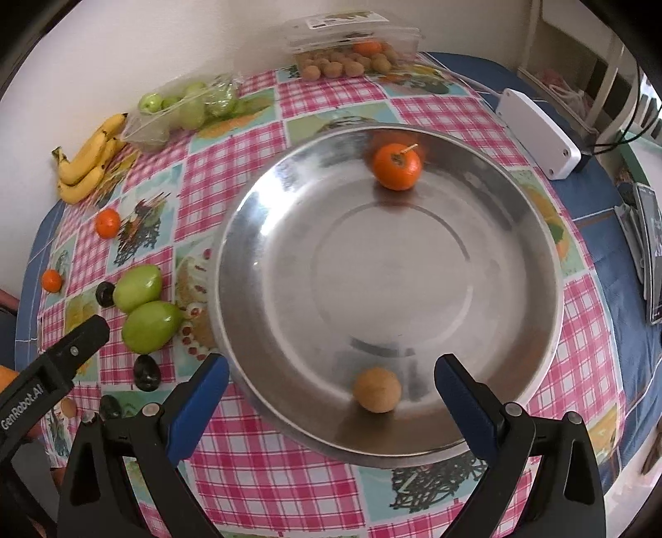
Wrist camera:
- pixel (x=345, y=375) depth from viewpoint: 15.0 cm
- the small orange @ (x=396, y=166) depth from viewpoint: 16.3 cm
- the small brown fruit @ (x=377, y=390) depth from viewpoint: 12.4 cm
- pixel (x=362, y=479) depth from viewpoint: 12.5 cm
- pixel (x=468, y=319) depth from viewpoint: 15.0 cm
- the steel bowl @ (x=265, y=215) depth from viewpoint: 17.9 cm
